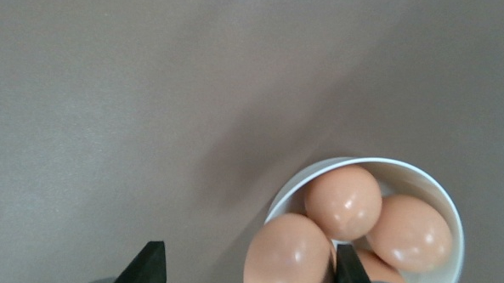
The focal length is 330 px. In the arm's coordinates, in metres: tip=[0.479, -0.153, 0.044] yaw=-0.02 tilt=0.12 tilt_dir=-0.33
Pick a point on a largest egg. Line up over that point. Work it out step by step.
Largest egg: at (288, 268)
Where the gripper would land: (252, 253)
Offset right in the image ≈ 0.014 m
Offset up in the image ≈ 0.006 m (as if seen from straight overhead; perspective puts the point's pixel below the landing spot)
Image right, in the arm's axes = (cos(yaw), sin(yaw)) = (cos(-0.02), sin(-0.02)) = (1.000, -0.020)
Image up, in the arm's axes = (-sin(yaw), cos(yaw)) = (0.020, 1.000)
Move = offset right · image right + offset up · image up = 0.014 · (1.000, -0.020) + 0.006 · (0.020, 1.000) = (0.014, 0.006) m
New position = tip + move = (0.479, -0.153) + (0.014, 0.006) = (0.493, -0.147) m
Distance to move = √(0.014² + 0.006²) = 0.015 m
Lined up before moving (within 0.02 m)? 0.015 < 0.02, so yes
